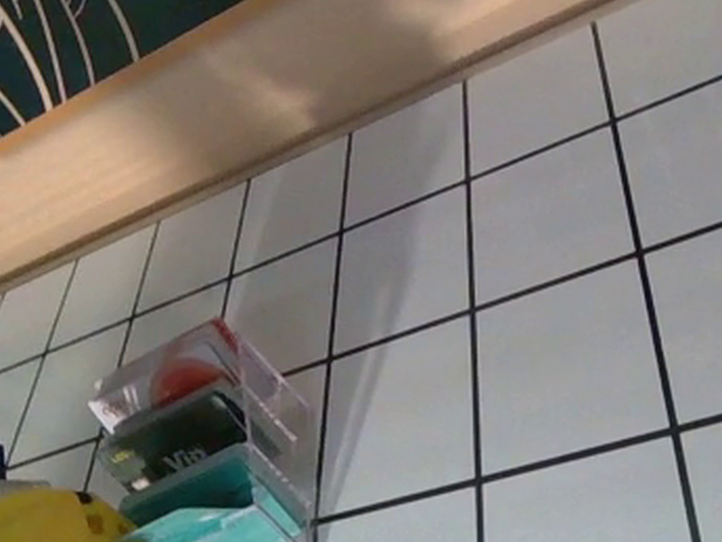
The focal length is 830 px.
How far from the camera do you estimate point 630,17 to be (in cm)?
51.3

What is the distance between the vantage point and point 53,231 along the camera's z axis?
81.4 cm

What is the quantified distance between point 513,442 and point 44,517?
1.096 feet

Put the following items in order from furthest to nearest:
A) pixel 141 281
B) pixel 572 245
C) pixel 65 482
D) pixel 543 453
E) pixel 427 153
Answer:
pixel 141 281 > pixel 65 482 > pixel 427 153 > pixel 572 245 > pixel 543 453

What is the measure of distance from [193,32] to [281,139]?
0.378 feet

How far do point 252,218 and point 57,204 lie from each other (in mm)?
233

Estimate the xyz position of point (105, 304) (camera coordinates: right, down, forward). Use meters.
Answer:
(-0.204, 0.026, 0.706)

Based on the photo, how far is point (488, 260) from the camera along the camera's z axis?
476mm

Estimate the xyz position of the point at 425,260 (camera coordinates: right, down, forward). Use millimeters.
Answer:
(41, -7, 507)

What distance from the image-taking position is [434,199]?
1.748 feet

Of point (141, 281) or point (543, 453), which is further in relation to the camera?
point (141, 281)

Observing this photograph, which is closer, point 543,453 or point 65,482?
point 543,453

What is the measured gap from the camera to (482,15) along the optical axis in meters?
0.58

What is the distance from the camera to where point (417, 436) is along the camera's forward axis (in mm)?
442

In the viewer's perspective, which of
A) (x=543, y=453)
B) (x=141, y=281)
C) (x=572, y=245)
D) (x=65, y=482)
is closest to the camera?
(x=543, y=453)

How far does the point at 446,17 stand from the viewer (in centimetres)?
58.8

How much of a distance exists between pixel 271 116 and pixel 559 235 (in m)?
0.31

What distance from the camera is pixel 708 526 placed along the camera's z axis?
0.33 metres

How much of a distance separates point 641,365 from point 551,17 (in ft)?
0.97

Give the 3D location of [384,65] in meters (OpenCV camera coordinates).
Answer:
(0.018, -0.156, 0.627)

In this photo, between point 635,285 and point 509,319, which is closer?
point 635,285

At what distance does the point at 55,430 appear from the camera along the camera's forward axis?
0.65 metres

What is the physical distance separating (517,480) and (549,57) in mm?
289
